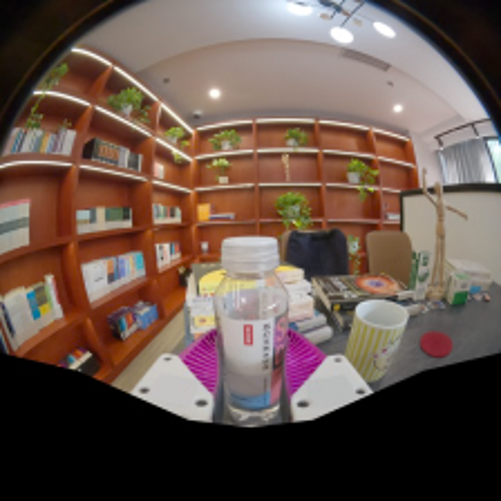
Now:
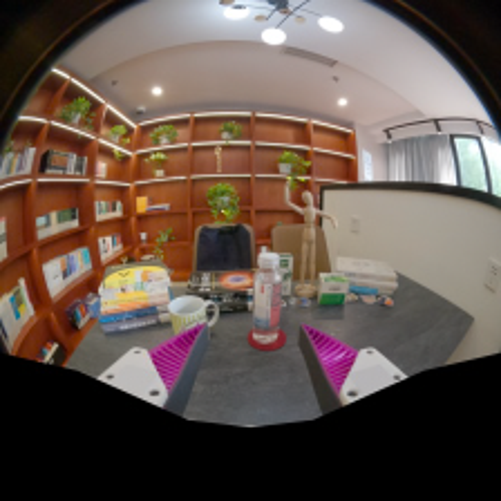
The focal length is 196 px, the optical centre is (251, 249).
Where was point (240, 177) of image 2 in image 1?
[310, 186]
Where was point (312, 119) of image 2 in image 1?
[372, 127]
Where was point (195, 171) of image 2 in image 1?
[262, 179]
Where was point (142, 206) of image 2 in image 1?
[203, 214]
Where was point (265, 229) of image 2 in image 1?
hidden
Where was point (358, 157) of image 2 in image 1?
[418, 166]
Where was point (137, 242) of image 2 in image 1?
[197, 252]
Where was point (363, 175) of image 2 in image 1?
[423, 183]
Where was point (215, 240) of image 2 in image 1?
[308, 246]
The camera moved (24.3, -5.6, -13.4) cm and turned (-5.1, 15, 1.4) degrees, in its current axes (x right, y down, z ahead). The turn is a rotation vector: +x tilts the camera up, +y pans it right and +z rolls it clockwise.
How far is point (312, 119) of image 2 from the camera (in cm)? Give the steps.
Same point in image 1: (372, 127)
Lens distortion: too large to triangulate
Estimated depth ≈ 216.3 cm
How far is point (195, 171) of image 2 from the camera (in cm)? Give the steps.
Same point in image 1: (262, 179)
Lens distortion: too large to triangulate
Estimated depth ≈ 233.0 cm
